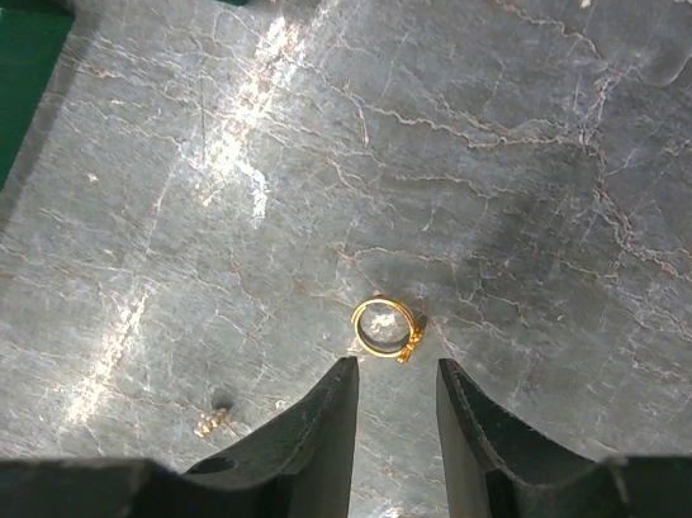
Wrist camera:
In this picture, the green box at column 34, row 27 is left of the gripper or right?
left
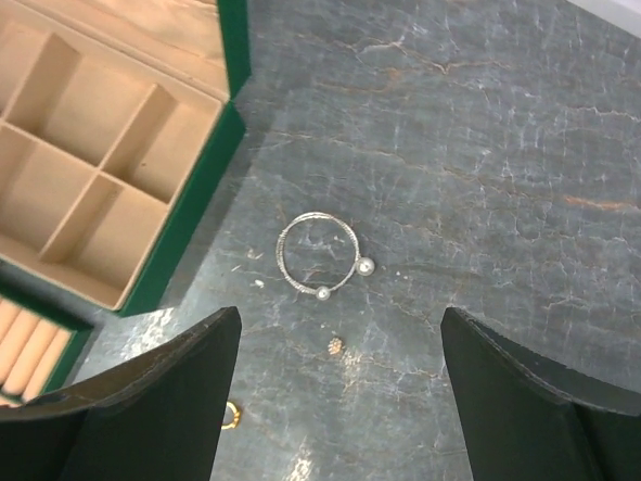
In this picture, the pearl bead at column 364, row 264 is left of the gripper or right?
right
